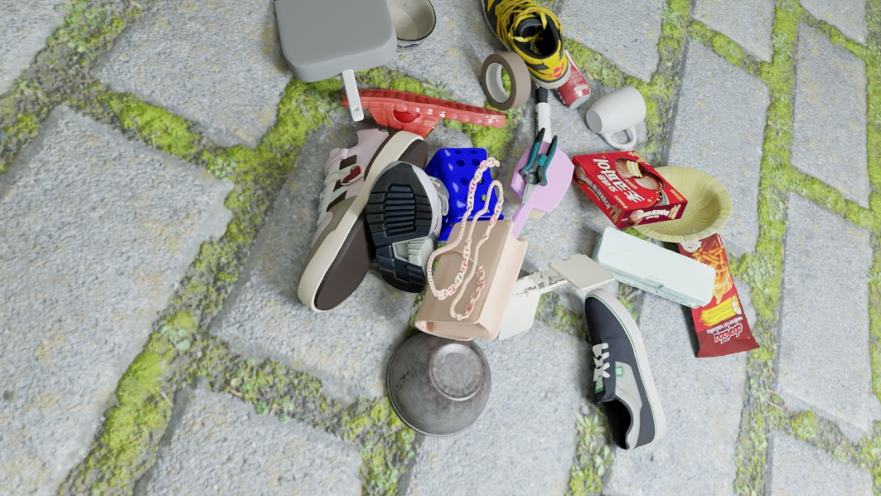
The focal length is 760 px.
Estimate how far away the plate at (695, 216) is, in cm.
129.3
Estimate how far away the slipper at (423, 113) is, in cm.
113.4
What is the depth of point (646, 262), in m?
1.18
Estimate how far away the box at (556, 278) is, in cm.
105.1
